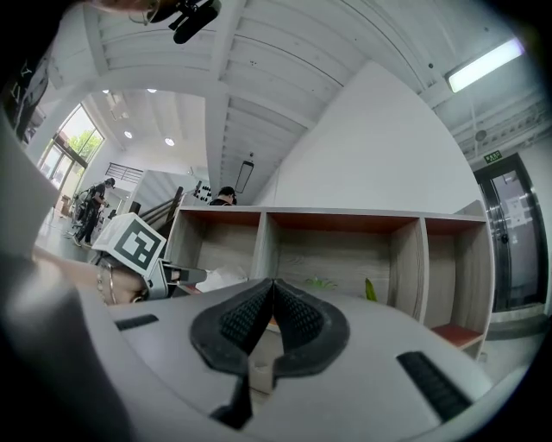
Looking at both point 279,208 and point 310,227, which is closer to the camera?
point 279,208

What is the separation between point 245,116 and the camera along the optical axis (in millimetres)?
1493

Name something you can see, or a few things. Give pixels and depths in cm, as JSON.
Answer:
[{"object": "pack", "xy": [227, 277], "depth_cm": 27.8}]

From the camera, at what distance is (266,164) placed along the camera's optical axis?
7.772ft

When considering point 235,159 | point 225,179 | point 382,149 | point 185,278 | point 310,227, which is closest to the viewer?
point 185,278

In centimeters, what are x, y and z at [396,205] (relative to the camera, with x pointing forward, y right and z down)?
(44.0, 51.5, -5.2)

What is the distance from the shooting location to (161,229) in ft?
9.80

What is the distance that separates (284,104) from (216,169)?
1955mm

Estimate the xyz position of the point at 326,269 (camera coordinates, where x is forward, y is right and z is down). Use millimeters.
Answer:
(301, 126, 129)

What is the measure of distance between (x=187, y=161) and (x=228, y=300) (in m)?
5.73

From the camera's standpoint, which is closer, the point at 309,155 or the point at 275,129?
the point at 309,155

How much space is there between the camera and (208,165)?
229.9 centimetres

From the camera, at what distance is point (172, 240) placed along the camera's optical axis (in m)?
0.34

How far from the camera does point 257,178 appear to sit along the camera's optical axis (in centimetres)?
281.4

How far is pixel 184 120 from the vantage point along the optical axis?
251.4 cm

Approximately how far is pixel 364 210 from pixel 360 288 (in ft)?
0.65

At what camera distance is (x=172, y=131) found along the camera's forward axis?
286.0cm

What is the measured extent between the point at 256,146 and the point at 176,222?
2.03 metres
